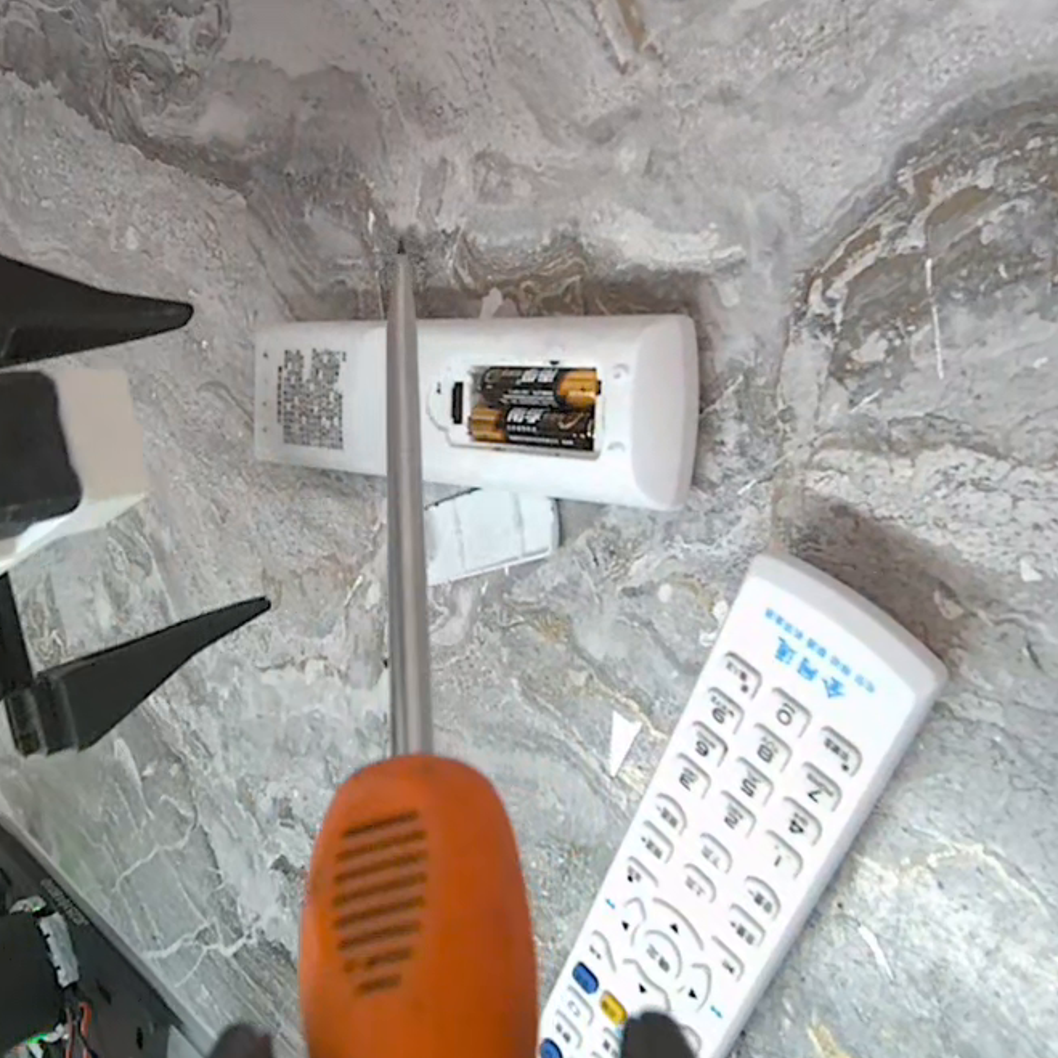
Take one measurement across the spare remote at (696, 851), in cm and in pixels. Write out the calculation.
Actual size ≈ 5.0 cm
Edge pixels: (632, 819), (813, 910)
Size in pixels = sqrt((813 - 632)^2 + (910 - 819)^2) = 203 px
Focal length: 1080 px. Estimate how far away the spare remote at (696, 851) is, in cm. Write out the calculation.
Distance = focal length * actual size / size in pixels = 1080 * 5.0 / 203 = 26.6 cm
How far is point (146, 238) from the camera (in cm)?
47.8
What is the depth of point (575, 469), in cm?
29.9
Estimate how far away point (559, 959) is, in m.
0.345
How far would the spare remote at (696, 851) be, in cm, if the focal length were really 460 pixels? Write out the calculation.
Distance = focal length * actual size / size in pixels = 460 * 5.0 / 203 = 11.3 cm
